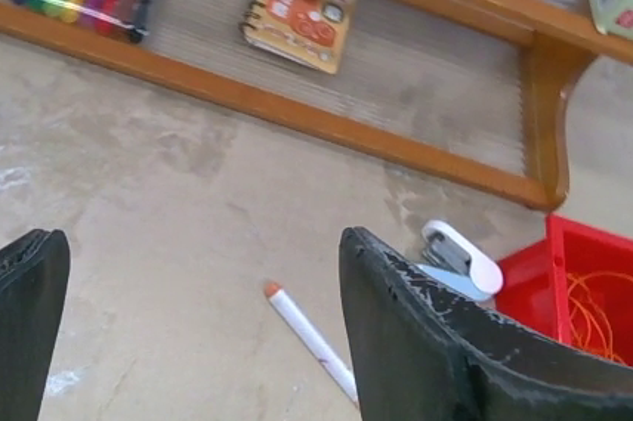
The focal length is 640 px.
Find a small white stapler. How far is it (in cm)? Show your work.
Location: (462, 266)
Edges: (424, 238), (494, 294)
Apparent span = sqrt((494 - 424)**2 + (294 - 238)**2) = 90 px
Physical span ~ 6.3 cm
Depth = focal length * physical span / apparent span = 640 * 6.3 / 90 = 44.8 cm
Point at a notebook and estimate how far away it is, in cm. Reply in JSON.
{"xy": [296, 22], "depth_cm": 52.2}
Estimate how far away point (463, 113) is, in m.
0.562
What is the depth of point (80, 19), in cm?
46.3
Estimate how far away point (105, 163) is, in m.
0.448
